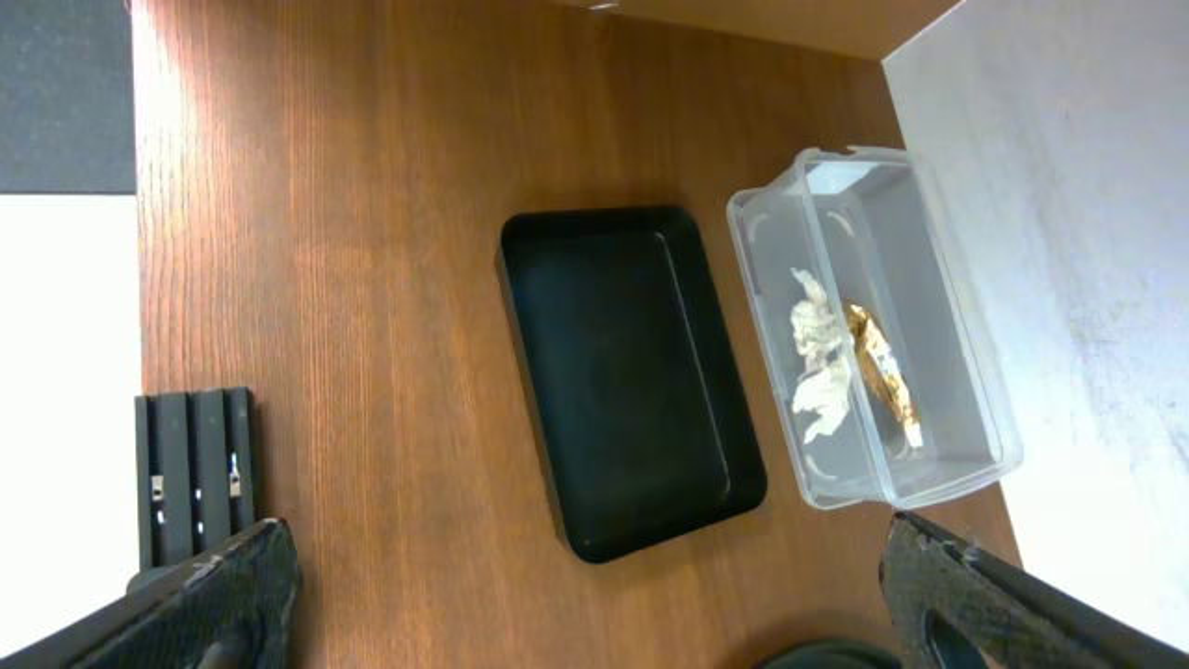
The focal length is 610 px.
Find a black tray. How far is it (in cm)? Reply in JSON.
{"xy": [645, 433], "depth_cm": 52.0}
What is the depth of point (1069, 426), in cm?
62.8
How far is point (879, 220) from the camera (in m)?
0.661
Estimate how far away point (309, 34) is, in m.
0.479
